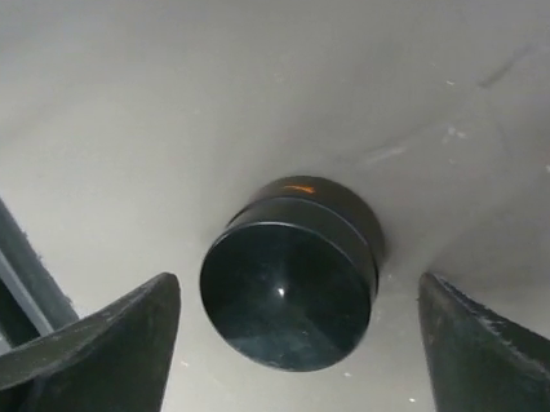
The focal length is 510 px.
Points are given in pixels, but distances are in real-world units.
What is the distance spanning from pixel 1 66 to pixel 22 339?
0.12 m

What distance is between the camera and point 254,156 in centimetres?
14.9

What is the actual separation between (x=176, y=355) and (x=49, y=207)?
70 mm

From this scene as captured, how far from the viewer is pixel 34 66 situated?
15.8cm

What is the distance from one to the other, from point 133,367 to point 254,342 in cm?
3.6

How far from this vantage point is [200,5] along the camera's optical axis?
13.6cm

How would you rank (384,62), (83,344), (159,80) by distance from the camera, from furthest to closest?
1. (159,80)
2. (384,62)
3. (83,344)

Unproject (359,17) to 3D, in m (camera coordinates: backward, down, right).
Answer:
(-0.125, -0.047, 0.021)

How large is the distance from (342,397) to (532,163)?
0.334 feet

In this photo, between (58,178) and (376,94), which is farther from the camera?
(58,178)

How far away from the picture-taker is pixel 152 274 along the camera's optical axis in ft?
0.58

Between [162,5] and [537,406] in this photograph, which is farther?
[162,5]

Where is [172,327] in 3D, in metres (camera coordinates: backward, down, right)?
(-0.140, 0.033, -0.028)

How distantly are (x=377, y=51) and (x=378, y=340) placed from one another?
0.09 meters

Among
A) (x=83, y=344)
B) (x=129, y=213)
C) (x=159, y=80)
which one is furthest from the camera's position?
(x=129, y=213)

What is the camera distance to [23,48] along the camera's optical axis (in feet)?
0.52

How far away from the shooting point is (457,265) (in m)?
0.14

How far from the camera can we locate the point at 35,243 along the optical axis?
18.8 centimetres

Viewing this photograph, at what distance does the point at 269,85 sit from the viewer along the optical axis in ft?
0.46

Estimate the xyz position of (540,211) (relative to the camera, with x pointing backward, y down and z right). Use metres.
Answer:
(-0.130, 0.001, 0.071)

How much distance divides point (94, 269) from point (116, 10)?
0.293ft

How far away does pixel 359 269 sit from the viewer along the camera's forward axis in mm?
120

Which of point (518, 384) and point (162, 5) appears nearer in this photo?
point (518, 384)
